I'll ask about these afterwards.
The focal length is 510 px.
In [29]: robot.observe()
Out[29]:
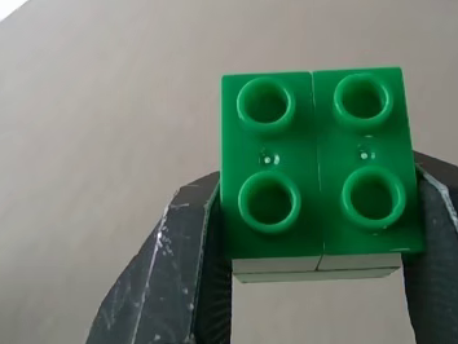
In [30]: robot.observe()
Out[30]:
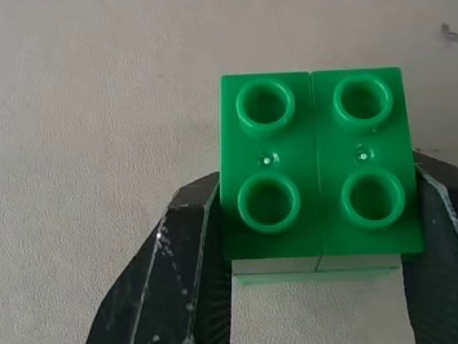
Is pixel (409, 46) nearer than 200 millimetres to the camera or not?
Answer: yes
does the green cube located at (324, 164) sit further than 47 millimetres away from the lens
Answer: yes
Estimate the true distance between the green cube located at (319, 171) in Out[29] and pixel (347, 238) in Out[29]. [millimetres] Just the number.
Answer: 12
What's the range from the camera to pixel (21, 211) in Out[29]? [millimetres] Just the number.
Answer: 170
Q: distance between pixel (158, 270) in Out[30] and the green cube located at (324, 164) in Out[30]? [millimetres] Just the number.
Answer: 34
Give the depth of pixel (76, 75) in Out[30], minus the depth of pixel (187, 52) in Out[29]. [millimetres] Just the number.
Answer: -68
